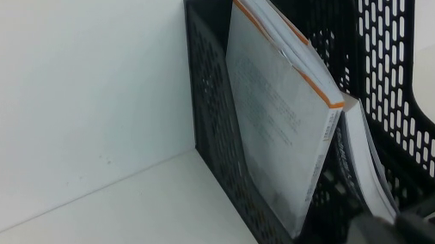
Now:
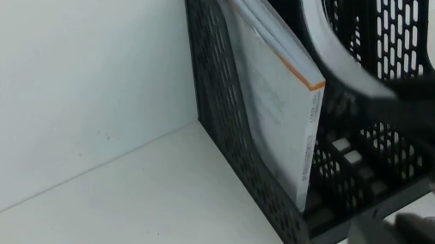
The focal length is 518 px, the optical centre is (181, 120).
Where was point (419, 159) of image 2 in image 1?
[404, 191]
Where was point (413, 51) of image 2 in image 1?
[400, 89]
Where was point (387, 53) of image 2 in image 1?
[375, 90]
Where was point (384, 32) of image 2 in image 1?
[372, 70]
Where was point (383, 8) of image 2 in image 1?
[372, 47]
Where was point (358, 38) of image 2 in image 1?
[347, 74]
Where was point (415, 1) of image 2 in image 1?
[401, 42]
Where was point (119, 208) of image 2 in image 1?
[117, 231]
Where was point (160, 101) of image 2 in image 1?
[159, 129]
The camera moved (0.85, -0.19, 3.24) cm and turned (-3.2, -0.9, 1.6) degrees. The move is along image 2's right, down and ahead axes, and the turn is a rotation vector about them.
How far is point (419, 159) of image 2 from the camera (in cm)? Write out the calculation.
In image 1: (404, 191)
Lens distortion: small
Without the rotation = (404, 191) rotated by (3.2, 0.9, -1.6) degrees = (414, 156)
Parallax in x = 414 - 419 = -5 px, too small to triangulate
Estimated depth ~ 59.8 cm
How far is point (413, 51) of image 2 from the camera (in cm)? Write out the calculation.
In image 1: (400, 89)
Lens distortion: small
Without the rotation = (400, 89) rotated by (3.2, 0.9, -1.6) degrees = (409, 53)
Parallax in x = 409 - 413 = -4 px, too small to triangulate
Estimated depth ~ 63.7 cm
